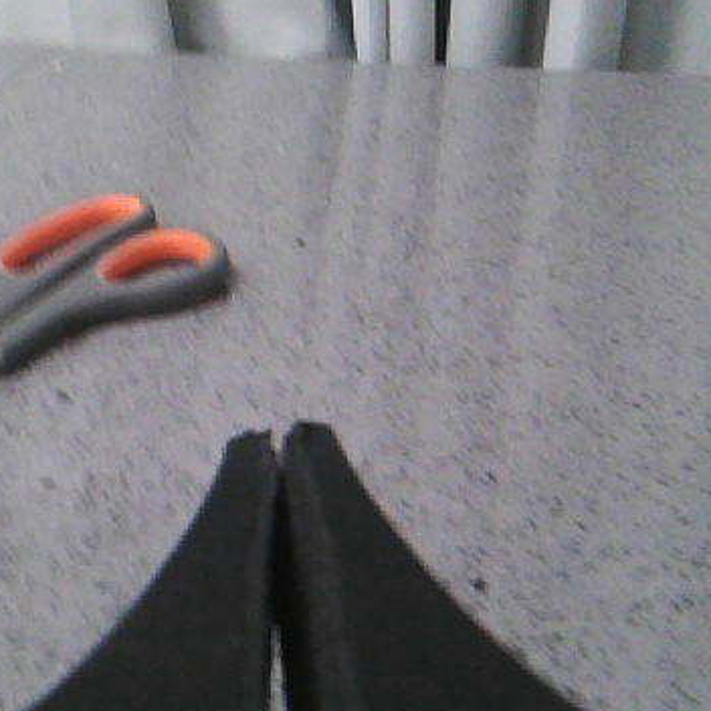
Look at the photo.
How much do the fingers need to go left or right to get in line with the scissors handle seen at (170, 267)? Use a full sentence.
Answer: The TCP must translate sideways to align with the scissors handle seen at (170, 267), by 0.039 m left.
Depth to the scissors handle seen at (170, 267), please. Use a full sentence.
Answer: The camera sees the scissors handle seen at (170, 267) at a depth of 0.358 m.
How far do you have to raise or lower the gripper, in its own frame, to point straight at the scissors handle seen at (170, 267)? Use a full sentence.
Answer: In the gripper frame, the vertical correction needed to align with the scissors handle seen at (170, 267) is 0.066 m down.
